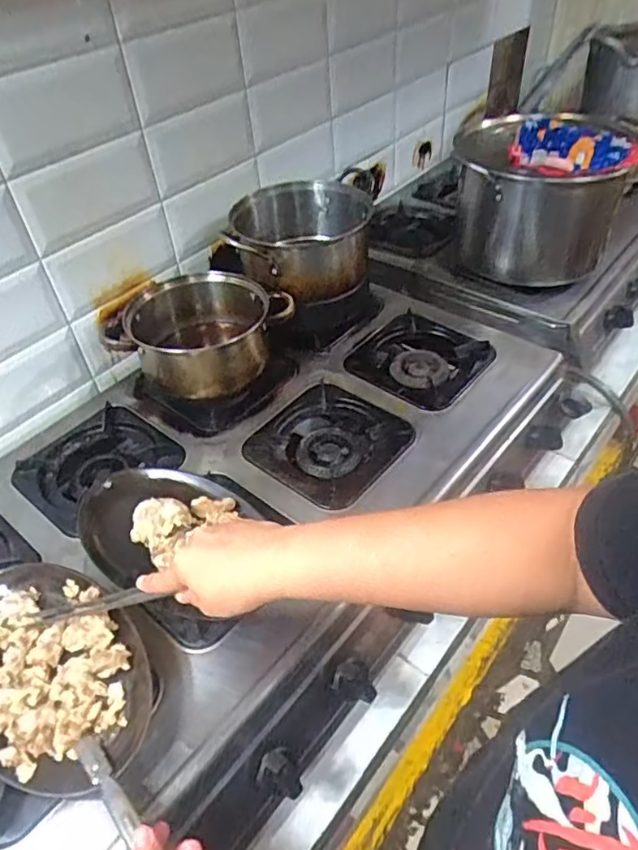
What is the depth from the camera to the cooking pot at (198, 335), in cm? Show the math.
Edges: (106, 319), (288, 319)
True size across the line of sight ≈ 25.5 cm
Size in pixels = 288 − 106 = 182 px
Focal length ≈ 590 px
Distance = focal length × true size / size in pixels = 590 × 25.5 / 182 = 82.7 cm
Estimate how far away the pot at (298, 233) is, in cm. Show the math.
Edges: (222, 238), (367, 238)
True size across the line of sight ≈ 22.3 cm
Size in pixels = 367 − 222 = 145 px
Distance = focal length × true size / size in pixels = 590 × 22.3 / 145 = 90.7 cm
